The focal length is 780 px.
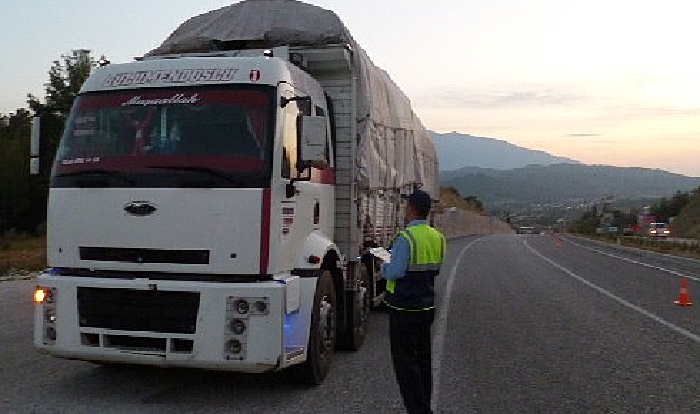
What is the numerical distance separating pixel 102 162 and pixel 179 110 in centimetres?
76

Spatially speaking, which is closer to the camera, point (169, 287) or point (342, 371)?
point (169, 287)

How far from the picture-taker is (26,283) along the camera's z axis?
52.2 ft

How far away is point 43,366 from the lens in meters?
7.69

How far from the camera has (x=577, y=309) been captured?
13.1 meters

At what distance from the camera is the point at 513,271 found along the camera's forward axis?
21109 mm

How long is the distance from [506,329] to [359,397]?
4.46 meters

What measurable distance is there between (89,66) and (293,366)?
141ft

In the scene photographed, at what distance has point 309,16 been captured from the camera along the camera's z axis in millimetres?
8416

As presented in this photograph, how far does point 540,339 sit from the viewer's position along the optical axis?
9881 mm

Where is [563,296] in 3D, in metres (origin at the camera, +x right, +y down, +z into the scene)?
(4.05, 1.69, 15.02)

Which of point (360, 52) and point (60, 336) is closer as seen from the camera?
point (60, 336)

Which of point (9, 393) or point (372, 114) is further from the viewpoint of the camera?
point (372, 114)

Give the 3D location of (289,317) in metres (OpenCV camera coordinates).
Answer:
(-0.49, 0.88, 6.24)

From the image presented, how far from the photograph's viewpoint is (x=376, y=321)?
1126 cm

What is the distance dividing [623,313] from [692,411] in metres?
6.33

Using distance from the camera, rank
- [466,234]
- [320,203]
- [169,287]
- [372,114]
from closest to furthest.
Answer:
[169,287]
[320,203]
[372,114]
[466,234]

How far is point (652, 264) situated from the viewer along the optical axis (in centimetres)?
2633

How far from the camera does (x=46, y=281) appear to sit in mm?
6276

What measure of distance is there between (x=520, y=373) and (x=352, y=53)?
3731mm

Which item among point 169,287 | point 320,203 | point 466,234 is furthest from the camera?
point 466,234

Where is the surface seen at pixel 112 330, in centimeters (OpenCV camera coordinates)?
(-188, 98, 612)

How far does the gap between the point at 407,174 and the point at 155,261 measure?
6.25 m
